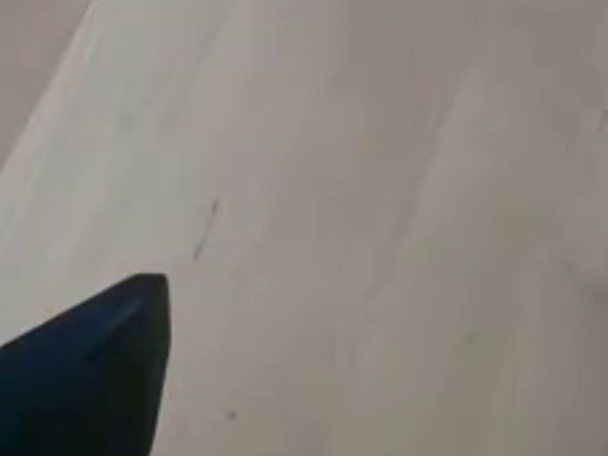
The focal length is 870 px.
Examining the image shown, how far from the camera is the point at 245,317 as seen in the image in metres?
0.304

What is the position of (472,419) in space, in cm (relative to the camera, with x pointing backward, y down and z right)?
(-30.4, 6.6, 5.9)

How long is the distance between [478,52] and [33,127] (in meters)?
0.170

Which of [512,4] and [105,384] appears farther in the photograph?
[512,4]

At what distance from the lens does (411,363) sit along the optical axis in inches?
12.05

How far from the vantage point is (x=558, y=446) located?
0.305 meters

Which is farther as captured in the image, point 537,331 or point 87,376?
point 537,331

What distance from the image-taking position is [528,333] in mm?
312

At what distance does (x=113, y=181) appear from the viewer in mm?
310

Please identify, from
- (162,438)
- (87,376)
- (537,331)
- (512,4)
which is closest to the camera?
(87,376)

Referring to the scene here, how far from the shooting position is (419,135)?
0.325 metres

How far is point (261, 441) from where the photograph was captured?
0.295 metres

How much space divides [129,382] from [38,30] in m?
0.257

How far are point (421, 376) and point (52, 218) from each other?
14.0 centimetres

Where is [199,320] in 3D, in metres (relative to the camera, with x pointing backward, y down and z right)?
(-0.302, 0.031, -0.036)

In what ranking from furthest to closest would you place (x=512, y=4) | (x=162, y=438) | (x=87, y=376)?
1. (x=512, y=4)
2. (x=162, y=438)
3. (x=87, y=376)

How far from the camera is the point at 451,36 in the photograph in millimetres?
336

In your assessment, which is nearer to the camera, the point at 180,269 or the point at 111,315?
the point at 111,315

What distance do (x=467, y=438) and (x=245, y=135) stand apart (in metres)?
0.133

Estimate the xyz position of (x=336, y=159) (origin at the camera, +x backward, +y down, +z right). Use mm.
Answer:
(-320, -26, 12)

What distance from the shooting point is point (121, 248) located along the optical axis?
1.001ft

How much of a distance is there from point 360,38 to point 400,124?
0.038m

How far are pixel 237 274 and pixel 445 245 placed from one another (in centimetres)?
7.7
